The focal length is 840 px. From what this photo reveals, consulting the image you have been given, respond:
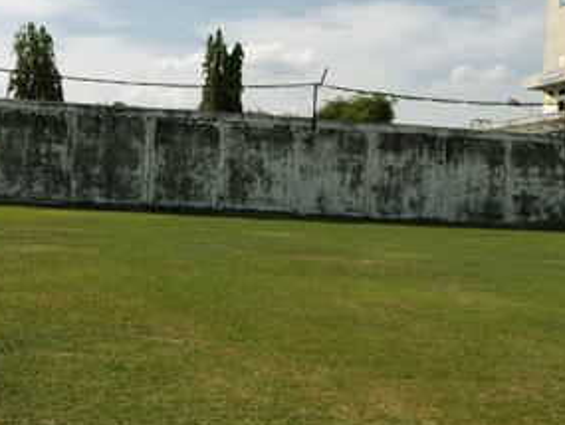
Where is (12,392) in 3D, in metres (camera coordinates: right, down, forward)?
(-1.73, 1.15, 5.43)

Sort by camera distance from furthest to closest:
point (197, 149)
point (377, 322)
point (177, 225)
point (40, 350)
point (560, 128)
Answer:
point (560, 128) > point (197, 149) > point (177, 225) > point (377, 322) > point (40, 350)

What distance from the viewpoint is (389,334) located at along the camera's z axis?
26.2 ft

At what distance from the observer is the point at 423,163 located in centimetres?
3224

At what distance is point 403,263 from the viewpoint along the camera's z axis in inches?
578

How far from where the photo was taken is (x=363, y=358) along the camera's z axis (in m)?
6.93

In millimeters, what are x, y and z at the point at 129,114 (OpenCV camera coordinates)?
(-5564, -3589, 30404)

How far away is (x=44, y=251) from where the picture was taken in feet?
43.1

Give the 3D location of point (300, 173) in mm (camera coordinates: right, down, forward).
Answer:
(670, -1465, 31386)

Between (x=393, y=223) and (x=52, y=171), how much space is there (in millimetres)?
12414

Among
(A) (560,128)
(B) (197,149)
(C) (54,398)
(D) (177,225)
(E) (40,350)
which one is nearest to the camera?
(C) (54,398)

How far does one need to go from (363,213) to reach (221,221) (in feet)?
27.1

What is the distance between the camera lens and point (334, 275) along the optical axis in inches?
485

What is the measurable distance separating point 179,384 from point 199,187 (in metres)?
25.1

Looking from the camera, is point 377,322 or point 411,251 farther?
point 411,251

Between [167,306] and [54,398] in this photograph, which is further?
[167,306]

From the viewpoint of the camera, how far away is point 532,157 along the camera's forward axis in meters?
33.1

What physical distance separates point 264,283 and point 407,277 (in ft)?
8.73

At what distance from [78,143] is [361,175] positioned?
1058 centimetres

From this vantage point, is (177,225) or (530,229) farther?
(530,229)

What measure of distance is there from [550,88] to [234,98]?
17.7m

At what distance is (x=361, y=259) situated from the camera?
15.1 metres

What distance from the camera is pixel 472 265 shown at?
14.8 meters
